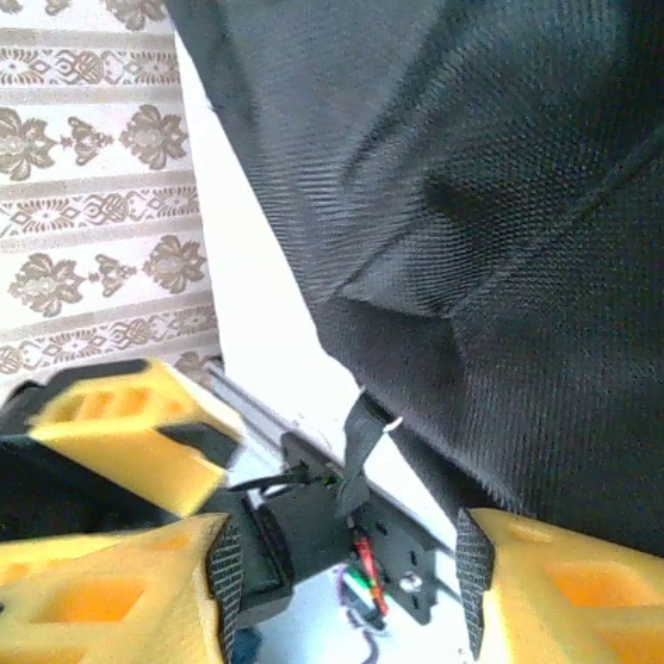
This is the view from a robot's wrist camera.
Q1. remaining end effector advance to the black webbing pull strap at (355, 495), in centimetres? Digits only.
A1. 23.6

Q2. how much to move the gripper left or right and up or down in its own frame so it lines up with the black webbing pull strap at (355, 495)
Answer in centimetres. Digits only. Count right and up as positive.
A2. (1.0, -20.4)

